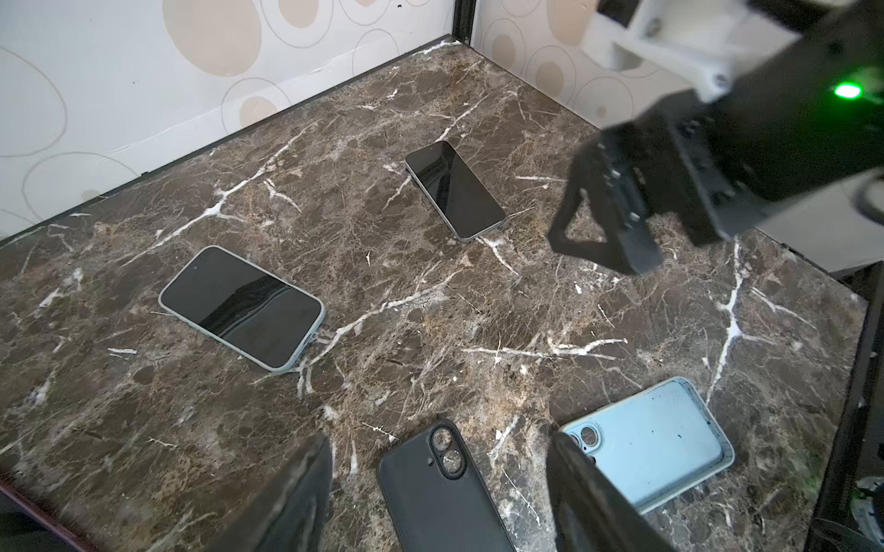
Find the depth of the light blue case at column 655, row 444.
=> Maybe 27.7 cm.
I need to center on the light blue case at column 655, row 444. Shift left or right?
=> Confirmed: right.
